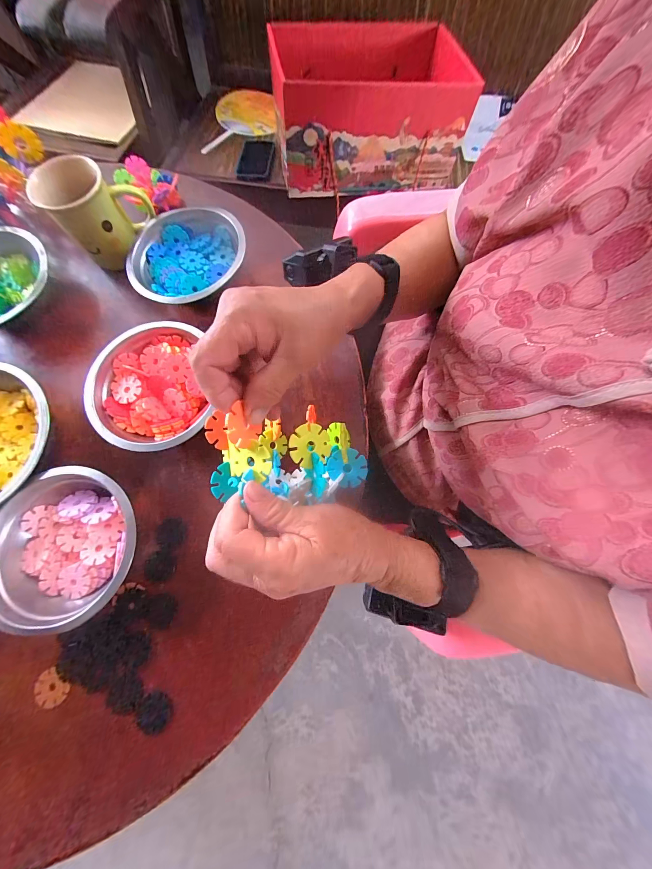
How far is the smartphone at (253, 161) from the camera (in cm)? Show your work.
Edges: (255, 139), (255, 183)
True size across the line of sight ≈ 11.4 cm
Apparent size = 183 - 139 = 44 px
Focal length ≈ 290 px
Depth = focal length * true size / apparent size = 290 * 11.4 / 44 = 75.1 cm
